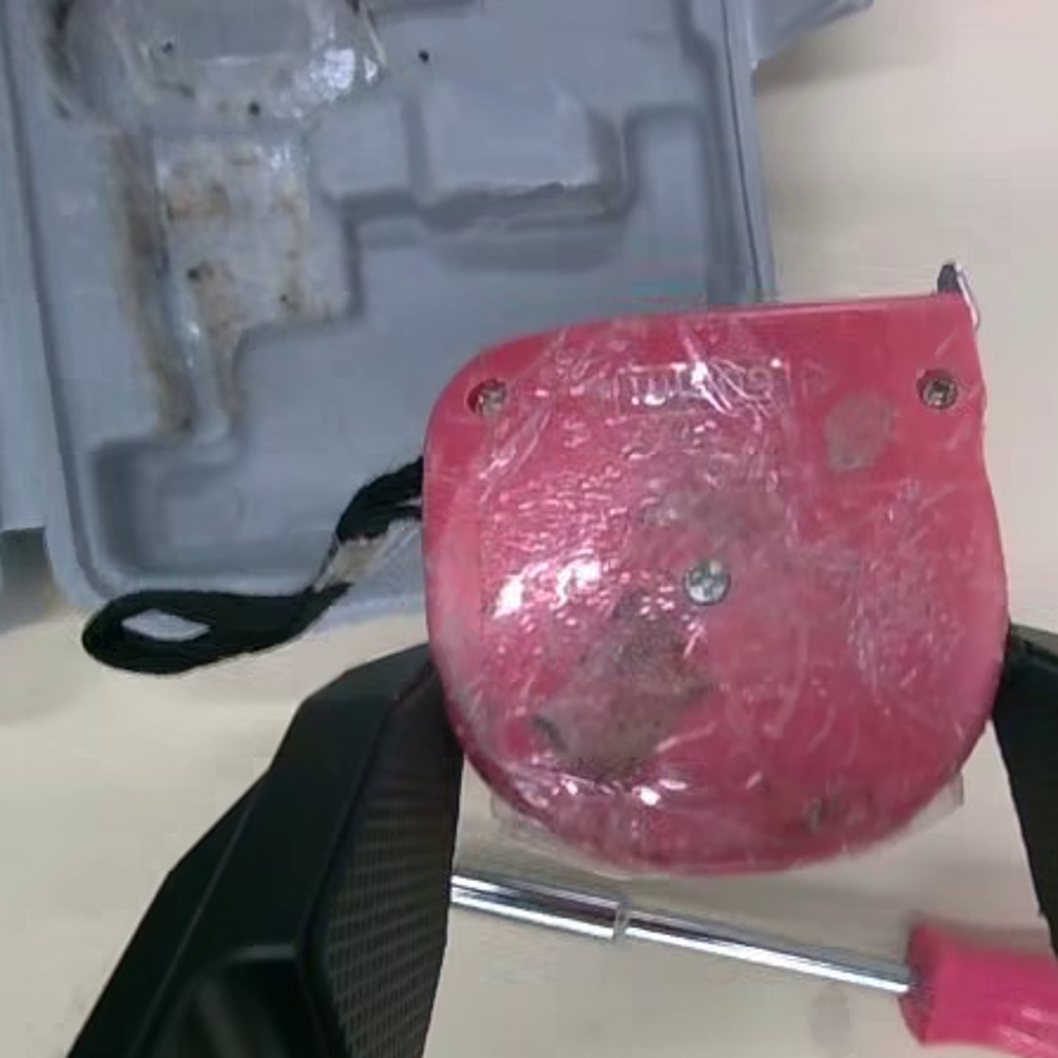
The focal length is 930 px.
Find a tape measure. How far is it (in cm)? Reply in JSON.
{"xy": [711, 673], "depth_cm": 8.8}
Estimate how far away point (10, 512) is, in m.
0.156
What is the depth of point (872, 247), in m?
0.170
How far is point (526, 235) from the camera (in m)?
0.160
